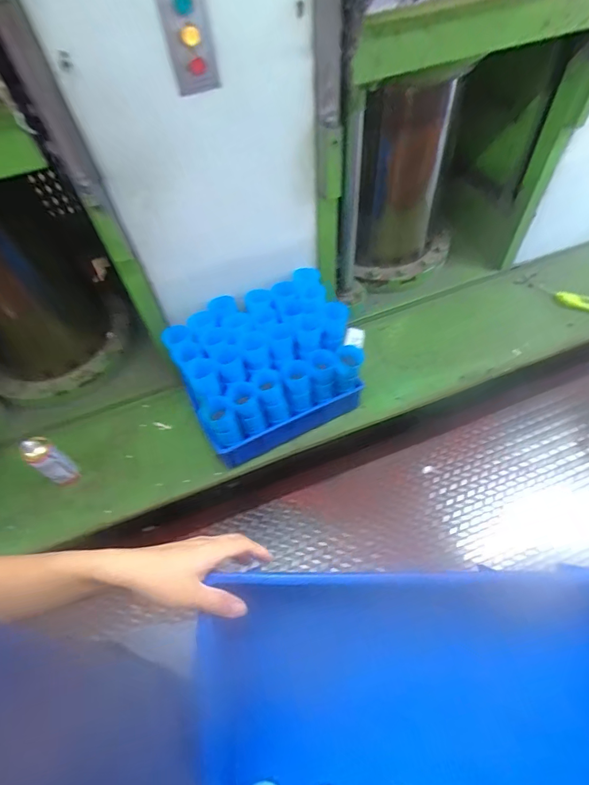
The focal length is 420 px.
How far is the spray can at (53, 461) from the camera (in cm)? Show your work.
Edges: (23, 440), (75, 480)
Physical span ≈ 15.6 cm
Span in the image = √((75 − 23)² + (480 − 440)²) = 66 px
Depth = focal length × physical span / span in the image = 420 × 15.6 / 66 = 99.3 cm
